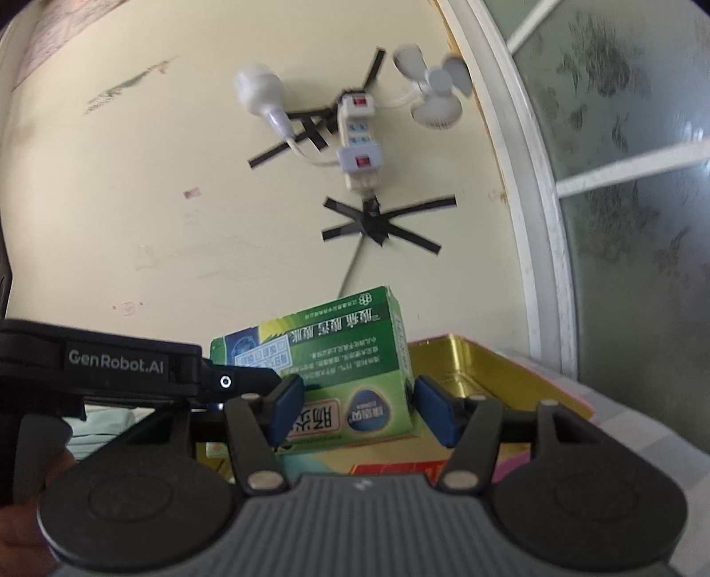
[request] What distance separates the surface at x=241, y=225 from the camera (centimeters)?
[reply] 52.4 cm
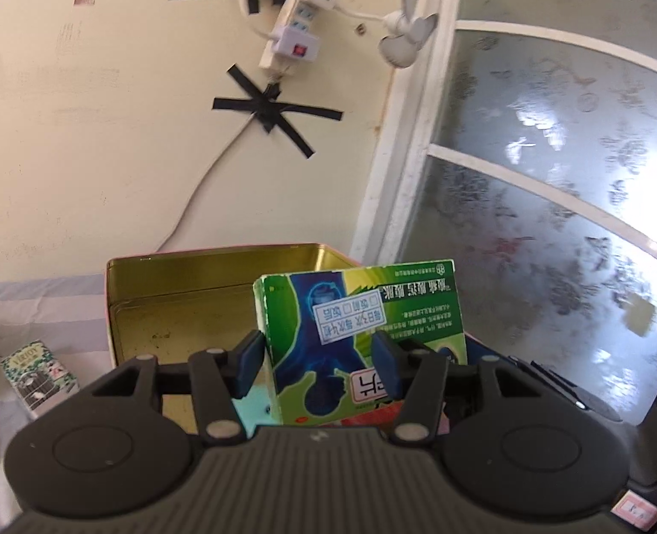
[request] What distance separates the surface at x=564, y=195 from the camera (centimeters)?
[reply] 38.1 cm
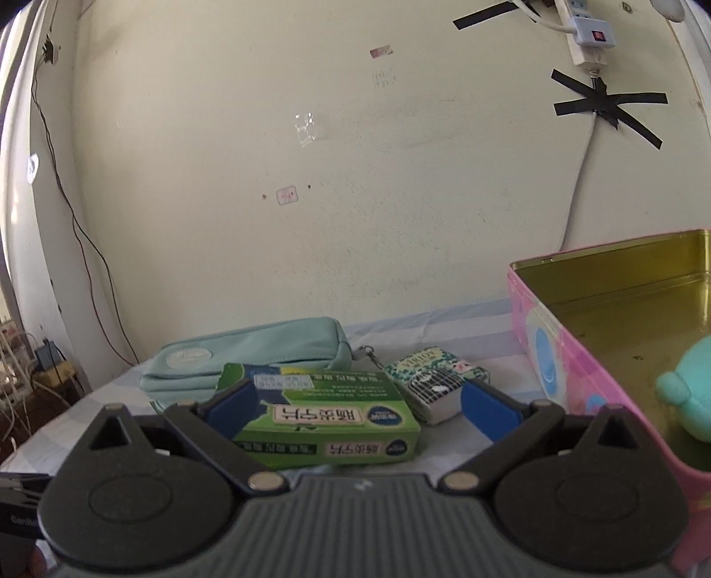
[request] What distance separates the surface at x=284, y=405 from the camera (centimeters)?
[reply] 18.6 cm
